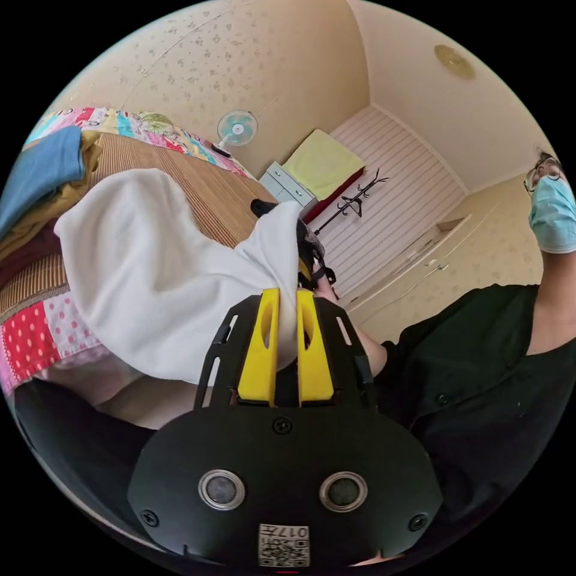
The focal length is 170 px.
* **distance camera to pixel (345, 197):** 221 cm
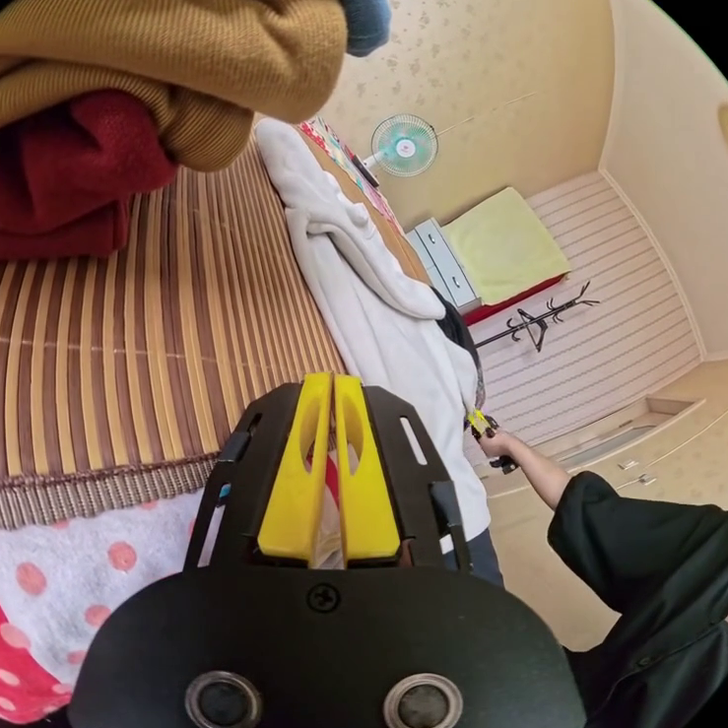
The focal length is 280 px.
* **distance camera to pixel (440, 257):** 222 cm
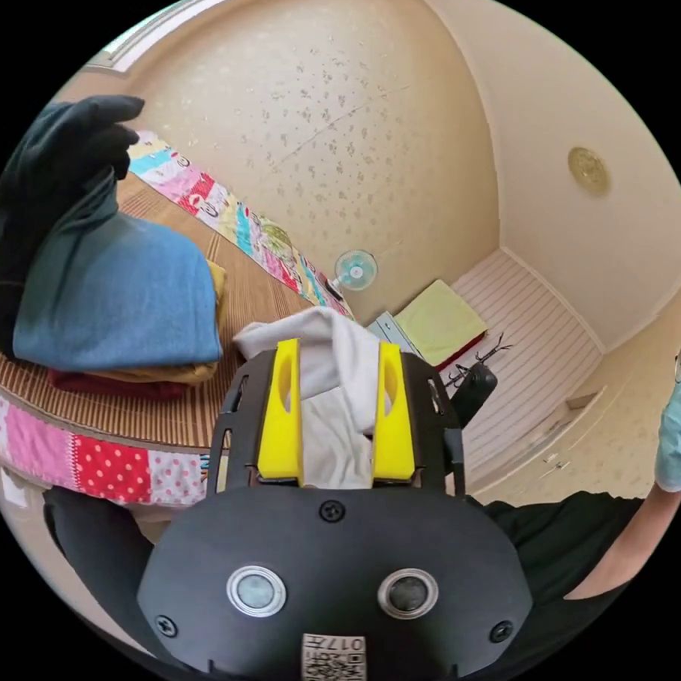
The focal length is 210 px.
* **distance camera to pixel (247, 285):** 72 cm
